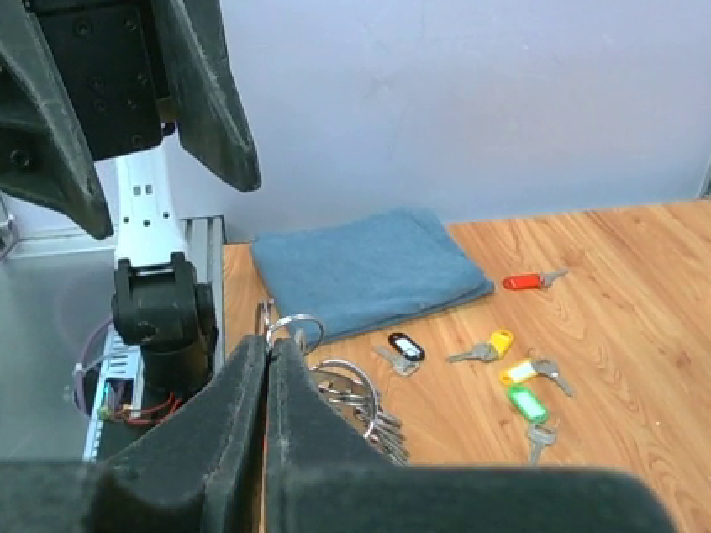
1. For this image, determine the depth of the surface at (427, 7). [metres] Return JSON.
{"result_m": 0.785}
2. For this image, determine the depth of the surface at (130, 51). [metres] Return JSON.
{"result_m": 0.219}
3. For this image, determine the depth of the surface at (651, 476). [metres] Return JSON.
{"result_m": 0.577}
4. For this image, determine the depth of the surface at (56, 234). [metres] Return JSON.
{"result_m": 0.860}
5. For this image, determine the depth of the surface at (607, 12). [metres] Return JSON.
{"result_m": 0.829}
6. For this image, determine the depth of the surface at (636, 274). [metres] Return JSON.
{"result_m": 0.808}
